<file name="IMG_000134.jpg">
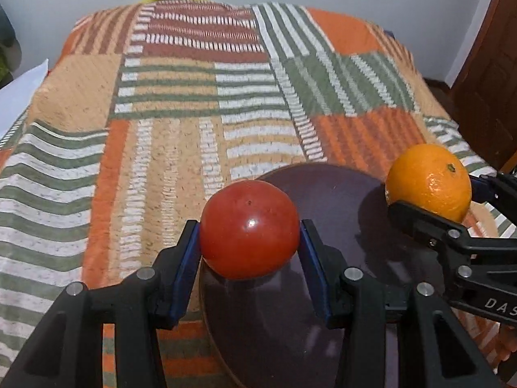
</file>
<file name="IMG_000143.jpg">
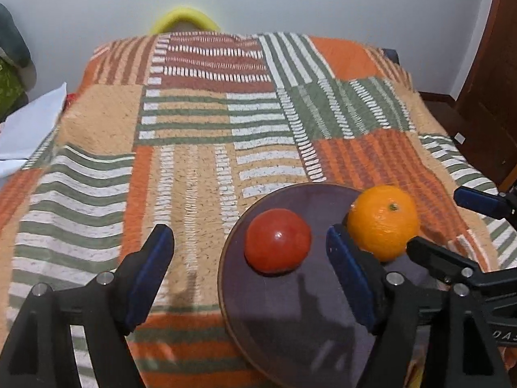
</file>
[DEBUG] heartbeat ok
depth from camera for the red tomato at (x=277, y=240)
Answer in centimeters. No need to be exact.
About 16 centimeters.

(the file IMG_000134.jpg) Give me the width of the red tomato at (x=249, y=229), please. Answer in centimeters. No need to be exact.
Close to 4 centimeters.

